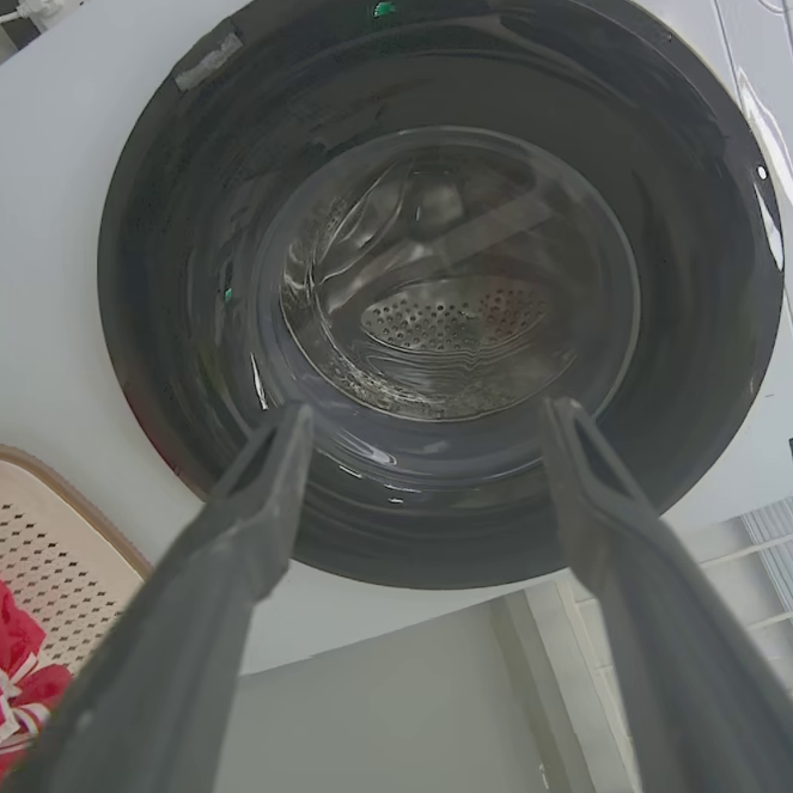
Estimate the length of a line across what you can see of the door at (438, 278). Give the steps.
Actual span ~ 47.8 cm
Edge pixels: (98, 278), (781, 278)
Apparent span = 781 - 98 = 683 px
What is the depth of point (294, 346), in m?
0.526
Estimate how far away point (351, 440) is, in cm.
54.8
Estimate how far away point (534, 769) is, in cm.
157.8
